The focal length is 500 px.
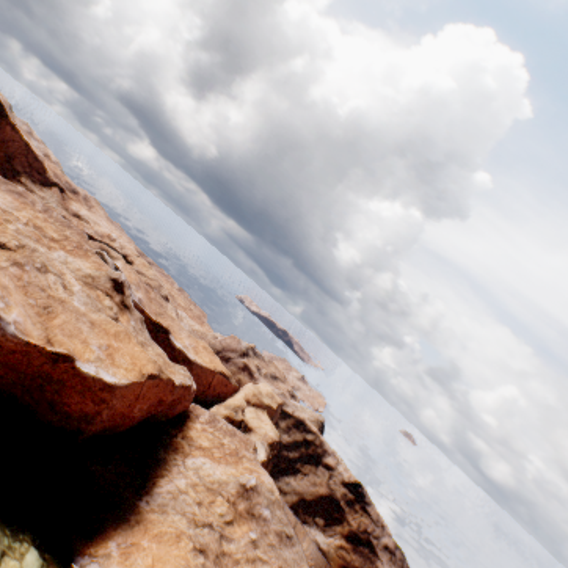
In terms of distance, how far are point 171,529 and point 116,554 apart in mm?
4972

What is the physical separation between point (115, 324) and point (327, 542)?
49.0 m

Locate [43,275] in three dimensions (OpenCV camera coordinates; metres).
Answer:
(-21.49, -0.80, 41.85)

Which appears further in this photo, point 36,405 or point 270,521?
point 270,521

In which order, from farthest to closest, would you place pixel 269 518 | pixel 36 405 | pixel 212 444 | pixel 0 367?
pixel 212 444, pixel 269 518, pixel 36 405, pixel 0 367

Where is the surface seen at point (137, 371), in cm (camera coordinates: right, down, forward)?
(-1253, 716, 4134)

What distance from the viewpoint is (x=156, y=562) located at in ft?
119

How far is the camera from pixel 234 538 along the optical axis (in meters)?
45.2

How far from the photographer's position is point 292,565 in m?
47.5

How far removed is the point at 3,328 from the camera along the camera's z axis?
1217 inches

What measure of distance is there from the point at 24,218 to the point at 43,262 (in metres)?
15.1

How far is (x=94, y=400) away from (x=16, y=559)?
11508 mm

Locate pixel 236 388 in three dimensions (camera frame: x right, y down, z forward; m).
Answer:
(-7.84, 15.28, 76.45)

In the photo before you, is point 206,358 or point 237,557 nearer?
point 237,557

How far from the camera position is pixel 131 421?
45.7 meters

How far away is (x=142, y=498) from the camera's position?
139 ft

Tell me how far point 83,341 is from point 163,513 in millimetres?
15634

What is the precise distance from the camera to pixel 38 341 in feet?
112

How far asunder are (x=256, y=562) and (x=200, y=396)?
31215mm

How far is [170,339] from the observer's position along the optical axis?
6825 cm

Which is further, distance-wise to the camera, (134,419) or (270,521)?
(270,521)

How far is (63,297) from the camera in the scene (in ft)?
140

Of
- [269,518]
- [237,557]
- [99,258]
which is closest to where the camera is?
[237,557]
